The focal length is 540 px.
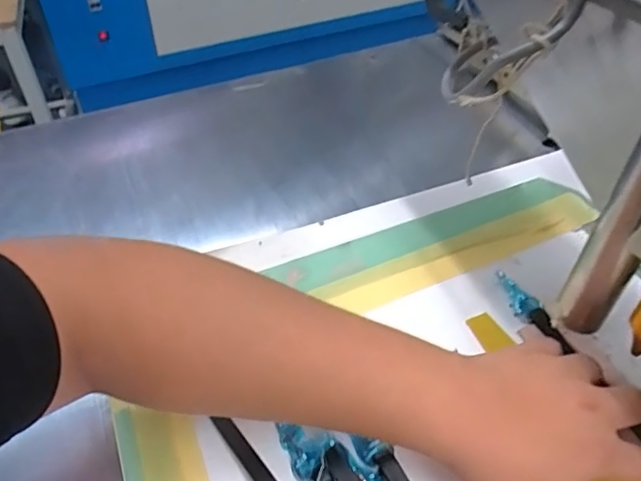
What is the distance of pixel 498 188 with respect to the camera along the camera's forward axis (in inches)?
22.35

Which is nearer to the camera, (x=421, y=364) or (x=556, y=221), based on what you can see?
(x=421, y=364)

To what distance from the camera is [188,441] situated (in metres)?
0.37

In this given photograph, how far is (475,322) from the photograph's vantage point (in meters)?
0.46

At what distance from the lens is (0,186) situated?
600 mm

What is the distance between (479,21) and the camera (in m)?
0.42

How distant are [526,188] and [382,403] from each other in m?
0.35

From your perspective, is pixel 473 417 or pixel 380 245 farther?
pixel 380 245

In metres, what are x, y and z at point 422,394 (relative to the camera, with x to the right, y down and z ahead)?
(0.056, 0.085, 0.310)

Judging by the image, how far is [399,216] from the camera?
53.5 centimetres

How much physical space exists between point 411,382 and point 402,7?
1.84 metres

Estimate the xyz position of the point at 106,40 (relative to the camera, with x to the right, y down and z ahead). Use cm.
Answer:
(-67.6, -63.4, 162.4)

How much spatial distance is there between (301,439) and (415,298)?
0.16 metres

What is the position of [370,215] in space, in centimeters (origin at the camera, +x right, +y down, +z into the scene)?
(4.8, -2.6, 53.9)

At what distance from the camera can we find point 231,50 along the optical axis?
1803 mm

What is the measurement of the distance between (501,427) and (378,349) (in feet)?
0.26

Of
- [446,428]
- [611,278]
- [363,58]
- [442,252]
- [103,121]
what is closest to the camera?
[446,428]

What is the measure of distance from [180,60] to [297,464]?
64.01 inches

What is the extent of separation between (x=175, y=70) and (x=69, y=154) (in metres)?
1.29

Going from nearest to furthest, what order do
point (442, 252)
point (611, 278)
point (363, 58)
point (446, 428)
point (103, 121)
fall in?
point (446, 428), point (611, 278), point (442, 252), point (103, 121), point (363, 58)

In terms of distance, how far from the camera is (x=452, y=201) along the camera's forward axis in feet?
1.81

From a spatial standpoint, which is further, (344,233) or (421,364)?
(344,233)

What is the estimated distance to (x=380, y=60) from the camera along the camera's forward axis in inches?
29.85
